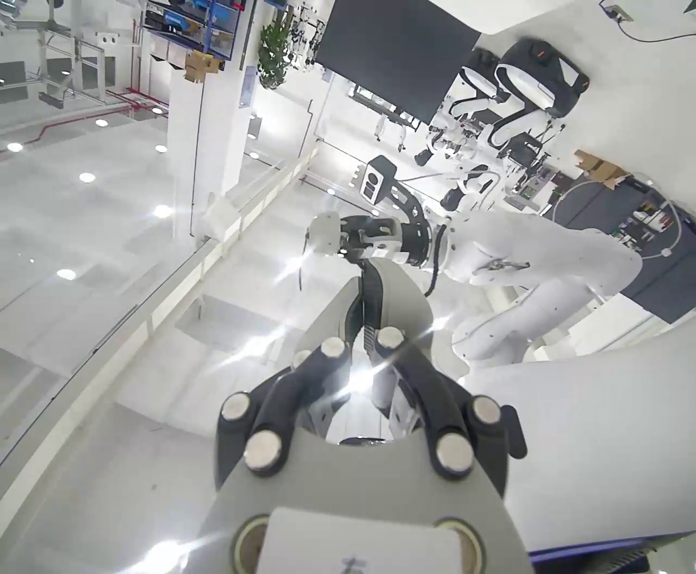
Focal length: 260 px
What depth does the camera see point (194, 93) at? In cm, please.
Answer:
Approx. 381.7 centimetres
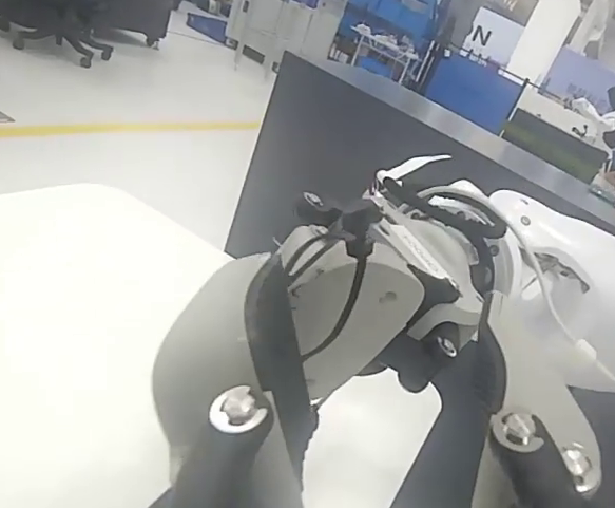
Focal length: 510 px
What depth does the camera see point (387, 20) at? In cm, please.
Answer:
Approx. 626.7 centimetres
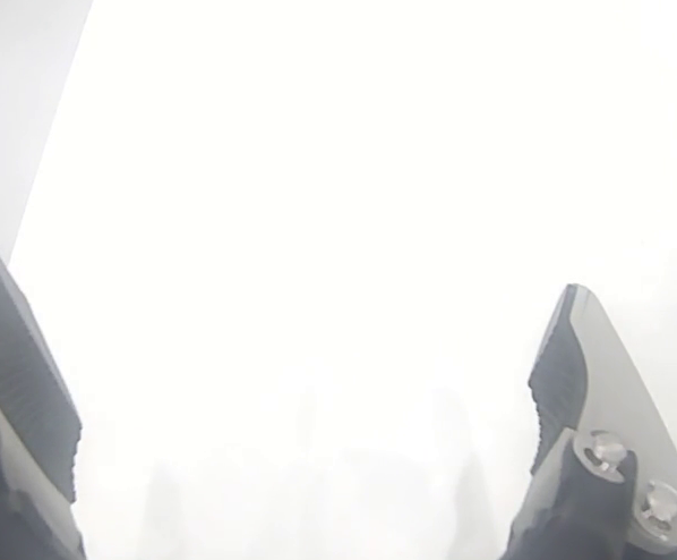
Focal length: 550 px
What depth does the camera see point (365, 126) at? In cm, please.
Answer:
Approx. 31.3 centimetres
